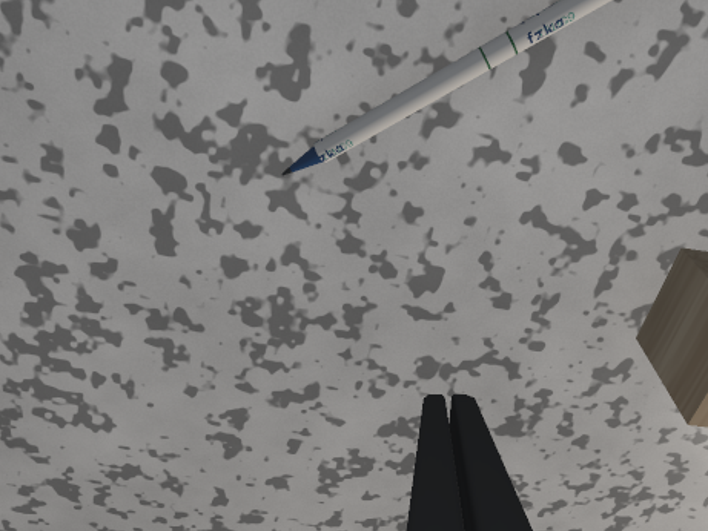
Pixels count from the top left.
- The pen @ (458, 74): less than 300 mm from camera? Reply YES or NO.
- YES
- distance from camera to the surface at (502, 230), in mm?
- Looks like 212 mm.
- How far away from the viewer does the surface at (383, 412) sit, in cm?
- Estimated at 26.0 cm.
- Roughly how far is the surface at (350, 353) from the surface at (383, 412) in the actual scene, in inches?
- ~1.4 in
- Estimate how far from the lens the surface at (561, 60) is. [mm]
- I'd say 180 mm.
